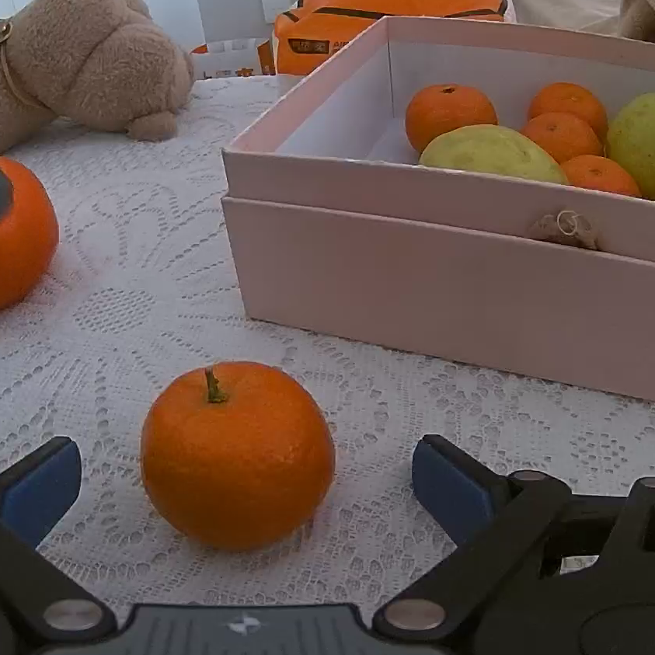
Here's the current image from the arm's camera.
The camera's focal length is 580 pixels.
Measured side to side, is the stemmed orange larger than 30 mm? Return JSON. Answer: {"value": true}
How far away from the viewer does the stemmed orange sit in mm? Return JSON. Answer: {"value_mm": 126}
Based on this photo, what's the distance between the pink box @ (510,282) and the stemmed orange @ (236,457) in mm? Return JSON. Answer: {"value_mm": 93}
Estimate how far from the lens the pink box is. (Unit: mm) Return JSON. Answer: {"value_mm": 155}
